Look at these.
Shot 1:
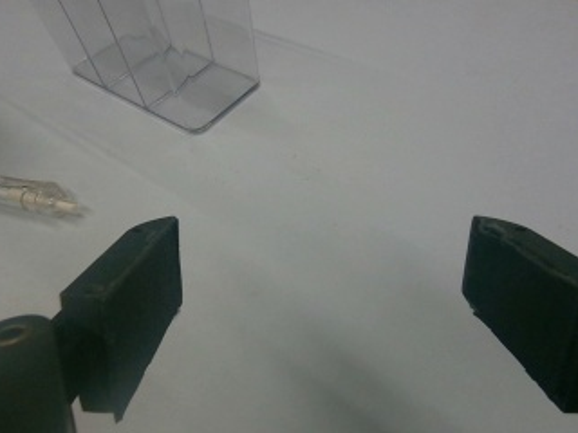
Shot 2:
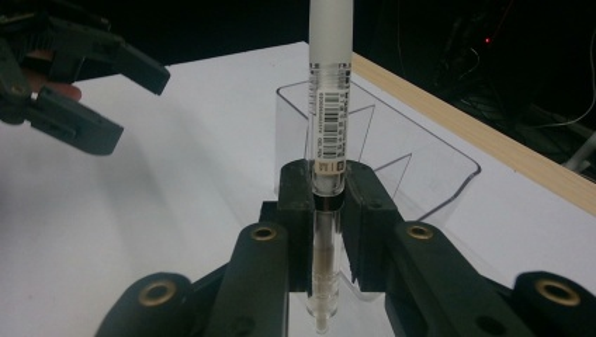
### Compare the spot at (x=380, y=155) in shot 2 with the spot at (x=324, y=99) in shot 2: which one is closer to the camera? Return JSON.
{"value": "spot at (x=324, y=99) in shot 2"}

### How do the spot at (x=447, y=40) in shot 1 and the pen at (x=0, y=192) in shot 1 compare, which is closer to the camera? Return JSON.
{"value": "pen at (x=0, y=192) in shot 1"}

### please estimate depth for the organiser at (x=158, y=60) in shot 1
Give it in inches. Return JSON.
{"value_in": 8.0}

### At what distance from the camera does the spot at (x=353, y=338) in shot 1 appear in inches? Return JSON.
{"value_in": 5.8}

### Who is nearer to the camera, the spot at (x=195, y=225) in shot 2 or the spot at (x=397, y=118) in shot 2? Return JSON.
{"value": "spot at (x=397, y=118) in shot 2"}

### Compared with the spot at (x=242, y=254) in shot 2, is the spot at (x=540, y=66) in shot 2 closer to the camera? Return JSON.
{"value": false}

